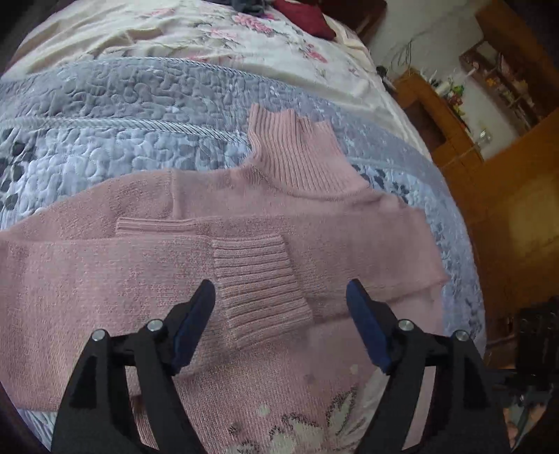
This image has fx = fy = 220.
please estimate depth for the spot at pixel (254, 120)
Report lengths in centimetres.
approx. 27.9 centimetres
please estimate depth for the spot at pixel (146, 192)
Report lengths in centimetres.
approx. 16.3 centimetres
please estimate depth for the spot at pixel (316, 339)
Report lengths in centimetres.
approx. 18.2 centimetres
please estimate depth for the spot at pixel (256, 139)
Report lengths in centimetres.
approx. 25.7 centimetres
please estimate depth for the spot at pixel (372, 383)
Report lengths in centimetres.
approx. 17.9 centimetres
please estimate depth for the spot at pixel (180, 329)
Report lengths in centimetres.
approx. 7.1 centimetres
